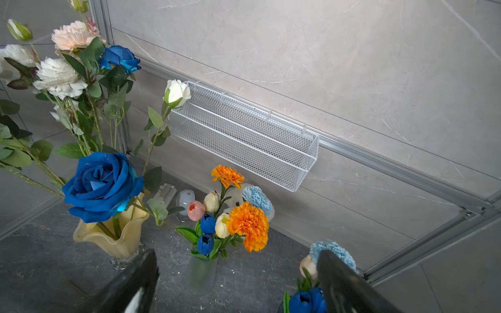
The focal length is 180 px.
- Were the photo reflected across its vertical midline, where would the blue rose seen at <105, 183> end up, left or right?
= right
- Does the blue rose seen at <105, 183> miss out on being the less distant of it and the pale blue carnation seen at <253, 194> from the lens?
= no
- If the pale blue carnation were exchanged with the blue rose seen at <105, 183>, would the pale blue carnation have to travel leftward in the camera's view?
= yes
